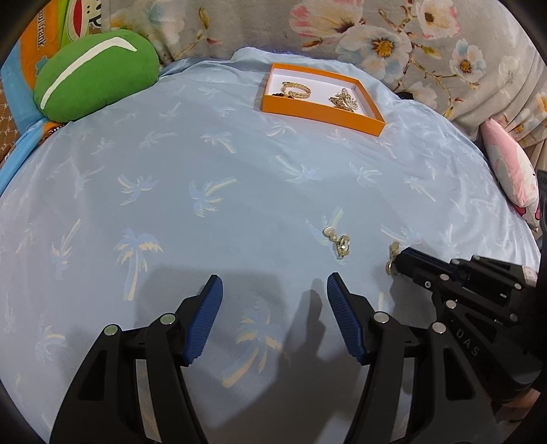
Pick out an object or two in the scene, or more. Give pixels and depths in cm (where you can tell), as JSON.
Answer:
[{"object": "orange tray", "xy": [318, 115], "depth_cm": 29.7}, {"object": "floral blanket", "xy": [410, 40]}, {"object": "gold pearl earring", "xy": [339, 241], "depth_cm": 15.8}, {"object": "gold bracelet", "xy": [296, 89]}, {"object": "pink pillow", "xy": [512, 170]}, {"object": "green cushion", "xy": [95, 75]}]

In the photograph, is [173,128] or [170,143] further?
[173,128]

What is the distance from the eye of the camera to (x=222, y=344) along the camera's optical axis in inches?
4.08

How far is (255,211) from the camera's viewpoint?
0.17m

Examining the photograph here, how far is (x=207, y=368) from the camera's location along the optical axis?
0.304 feet

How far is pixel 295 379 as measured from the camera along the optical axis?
0.10 metres

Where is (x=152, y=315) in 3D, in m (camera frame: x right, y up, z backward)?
(-0.075, -0.058, -0.106)

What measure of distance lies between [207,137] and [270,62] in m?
0.33

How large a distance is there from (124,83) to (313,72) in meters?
0.44

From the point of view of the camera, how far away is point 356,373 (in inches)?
3.85

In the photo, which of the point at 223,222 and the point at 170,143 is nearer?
the point at 223,222

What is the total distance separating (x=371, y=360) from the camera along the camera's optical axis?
0.06 m

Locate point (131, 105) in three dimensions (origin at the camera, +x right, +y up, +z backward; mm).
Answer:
(-272, 223, -288)

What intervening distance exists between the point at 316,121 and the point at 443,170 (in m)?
0.26

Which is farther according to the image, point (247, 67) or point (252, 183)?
point (247, 67)

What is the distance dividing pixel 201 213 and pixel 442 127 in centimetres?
70.5

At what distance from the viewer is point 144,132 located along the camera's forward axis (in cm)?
23.0

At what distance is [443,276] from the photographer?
103 millimetres
